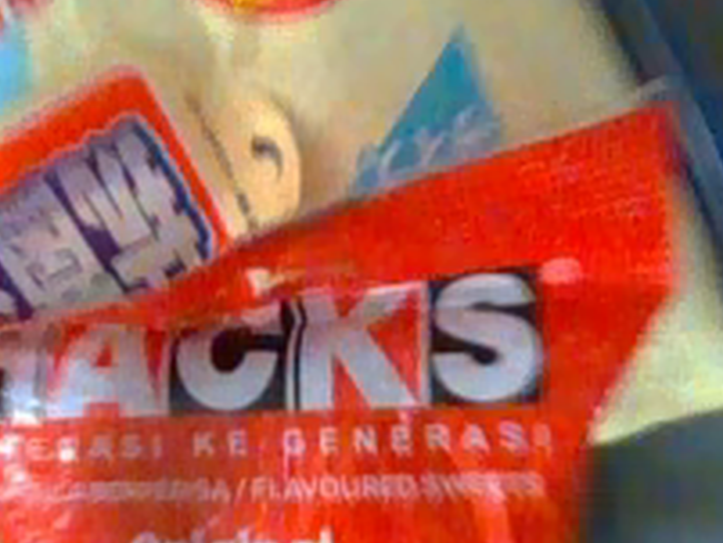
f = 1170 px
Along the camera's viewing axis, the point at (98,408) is 165 mm out.
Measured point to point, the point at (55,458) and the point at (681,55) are 116 mm apart.
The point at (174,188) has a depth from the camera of 169 mm.
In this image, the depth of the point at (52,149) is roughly 165 mm.
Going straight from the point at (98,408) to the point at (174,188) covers 33 mm.
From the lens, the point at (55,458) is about 166 mm away.
